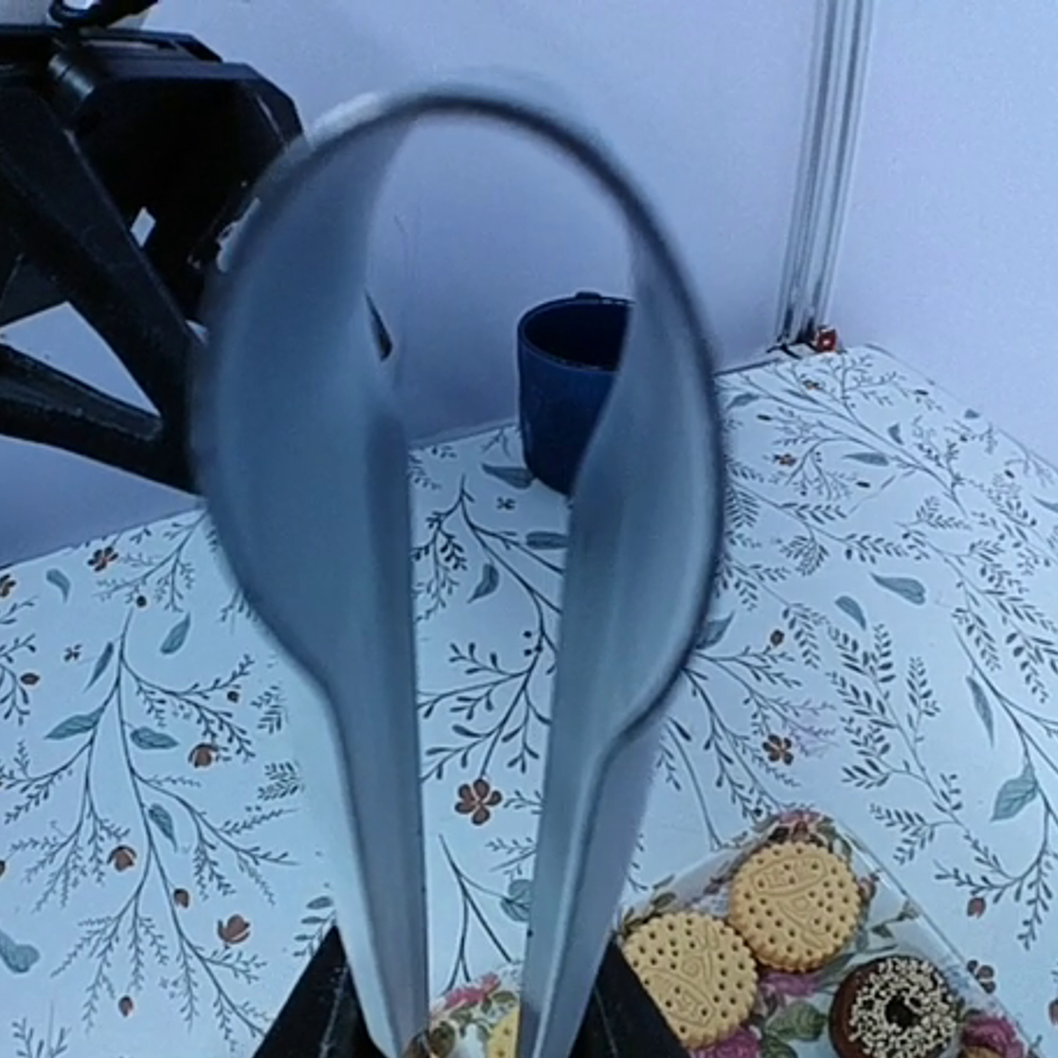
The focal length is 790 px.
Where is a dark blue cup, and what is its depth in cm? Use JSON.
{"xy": [576, 383], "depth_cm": 37.8}
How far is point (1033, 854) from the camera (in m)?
0.250
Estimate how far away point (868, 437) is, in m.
0.473
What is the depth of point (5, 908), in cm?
25.5
